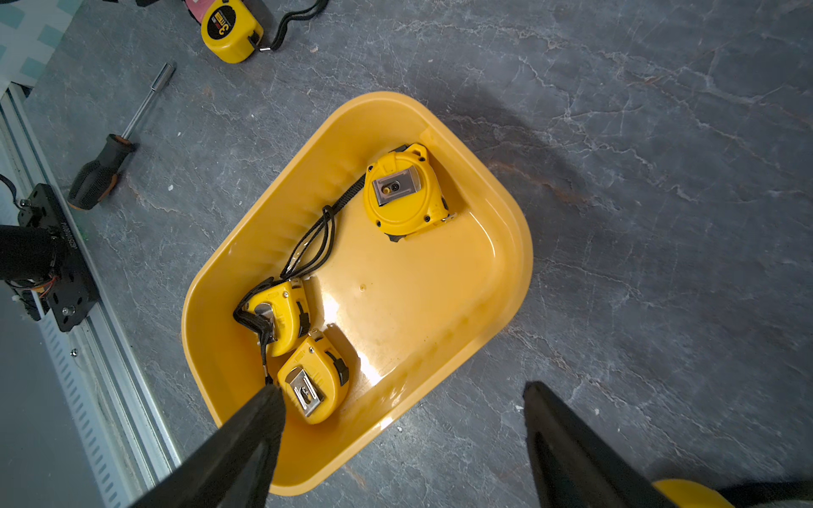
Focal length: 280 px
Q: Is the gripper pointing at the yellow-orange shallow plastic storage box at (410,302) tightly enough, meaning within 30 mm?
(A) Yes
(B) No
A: B
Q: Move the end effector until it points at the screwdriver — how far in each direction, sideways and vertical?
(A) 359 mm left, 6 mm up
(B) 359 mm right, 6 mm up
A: A
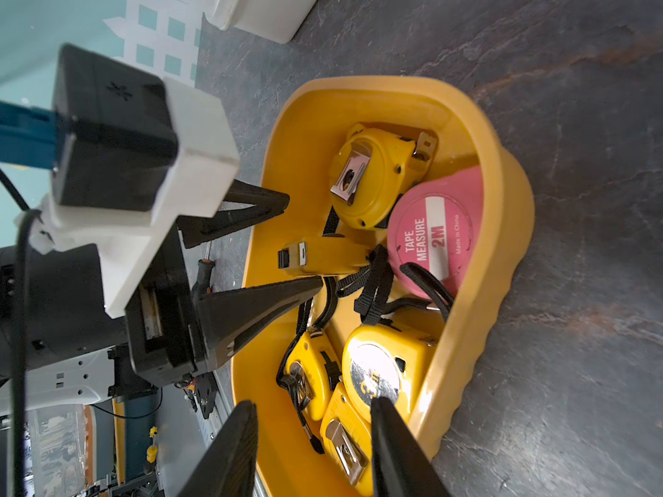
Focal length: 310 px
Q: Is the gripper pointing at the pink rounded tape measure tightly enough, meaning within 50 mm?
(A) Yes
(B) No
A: B
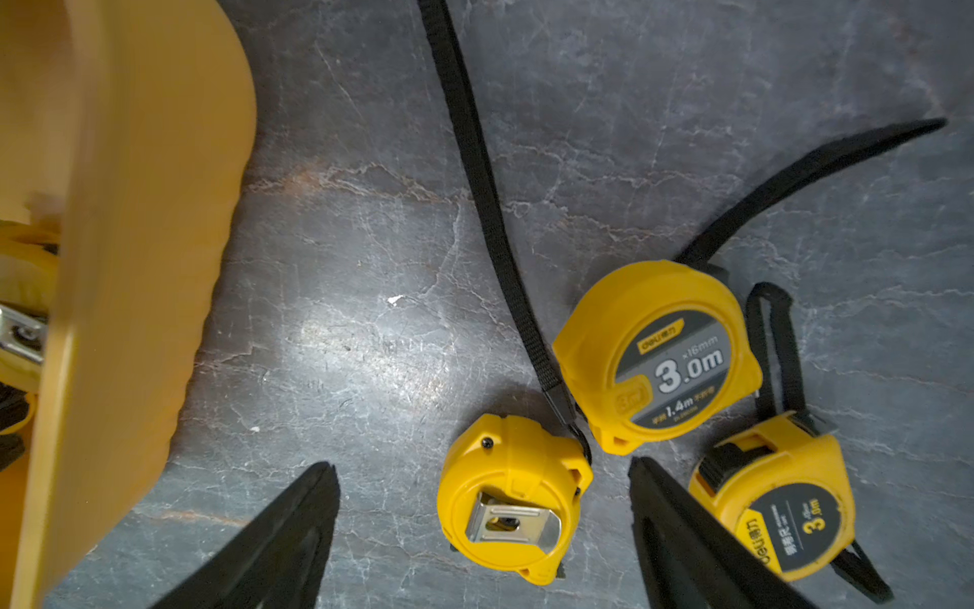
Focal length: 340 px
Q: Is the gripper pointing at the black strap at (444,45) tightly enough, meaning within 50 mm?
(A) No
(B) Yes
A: A
